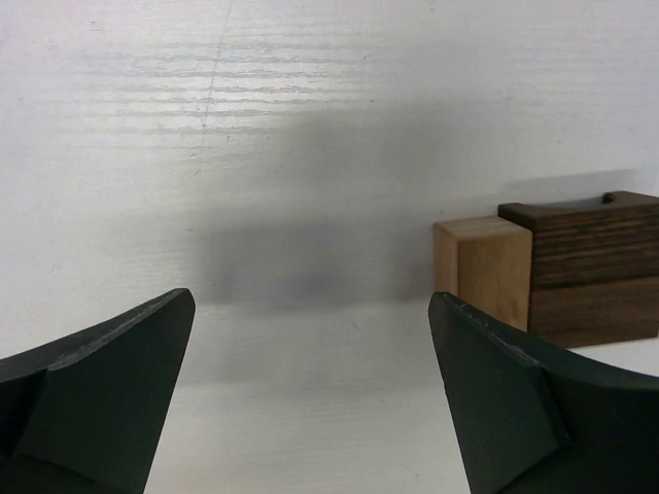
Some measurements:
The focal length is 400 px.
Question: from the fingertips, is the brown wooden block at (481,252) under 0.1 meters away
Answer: Yes

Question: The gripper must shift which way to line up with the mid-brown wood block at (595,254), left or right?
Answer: Should be right.

